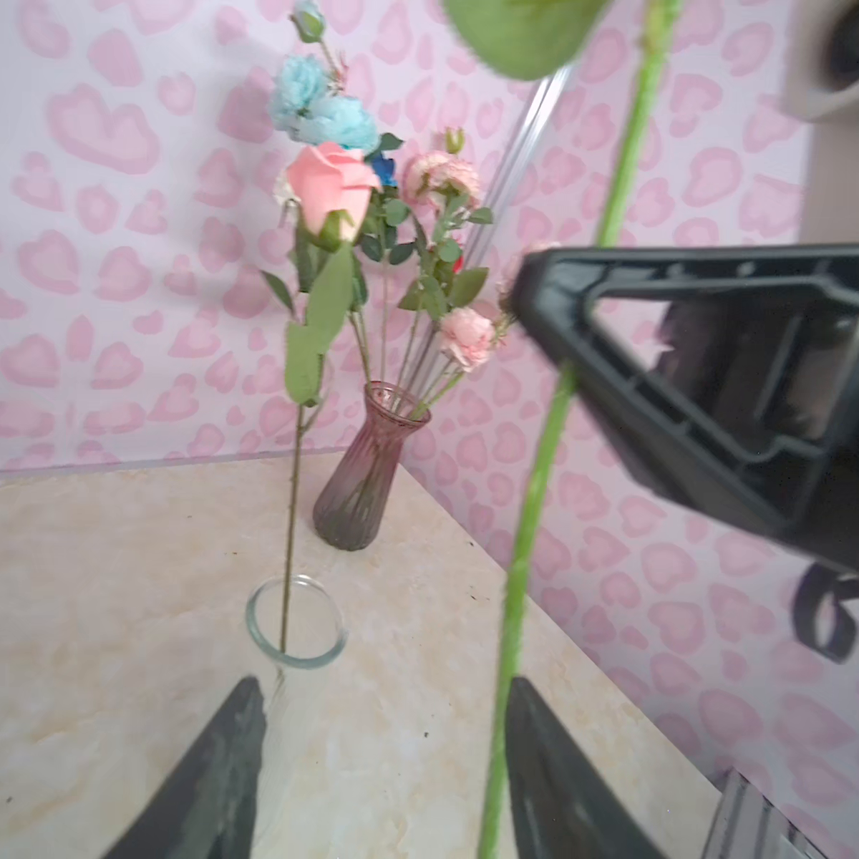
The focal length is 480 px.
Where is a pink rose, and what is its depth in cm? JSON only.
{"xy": [328, 174], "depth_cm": 29.5}
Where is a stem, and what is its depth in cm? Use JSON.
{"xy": [300, 406], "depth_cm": 30.0}
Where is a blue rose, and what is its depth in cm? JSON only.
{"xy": [300, 81], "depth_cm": 45.6}
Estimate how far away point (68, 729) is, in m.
0.382
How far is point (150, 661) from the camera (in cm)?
45.0
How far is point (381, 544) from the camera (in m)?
0.736
